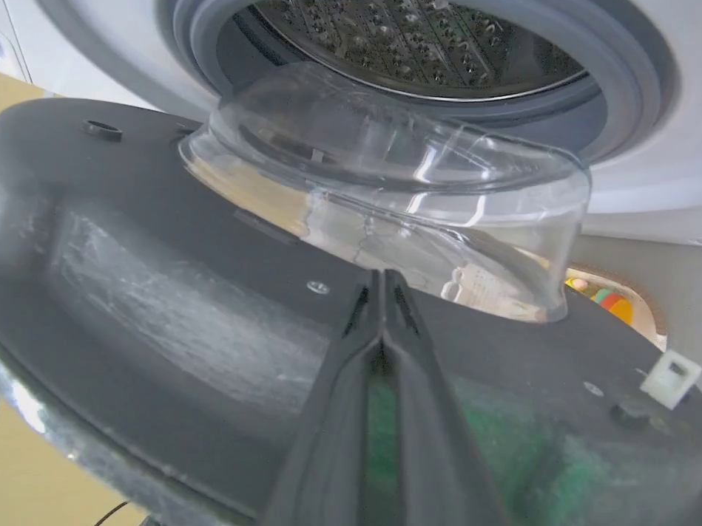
From where the picture was taken, the surface at (590, 250) is about 58.1 centimeters away.
The real-world distance between the surface at (666, 332) and the surface at (675, 343) is approximately 1.8 centimeters.
The 3D distance between the surface at (657, 83) and the surface at (656, 103) comes to 2.1 centimeters.
Checking the surface at (657, 83) against the surface at (675, 343), the one with less depth is the surface at (657, 83).
Seen from the camera, the surface at (654, 253) lies at a depth of 51.7 centimeters.
